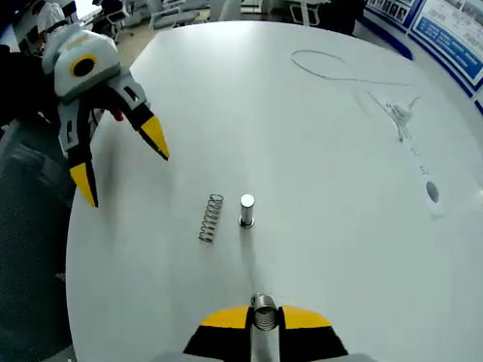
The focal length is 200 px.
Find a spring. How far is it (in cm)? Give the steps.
Location: (216, 199)
Edges: (204, 241), (217, 194)
Size in pixels = √((217 - 204)² + (241 - 194)²) = 49 px
True size ≈ 5.5 cm
Distance from the camera = focal length · true size / size in pixels = 200 · 5.5 / 49 = 22.4 cm
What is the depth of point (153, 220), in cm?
21.1
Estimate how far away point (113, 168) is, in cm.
22.7
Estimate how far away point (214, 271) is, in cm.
20.1
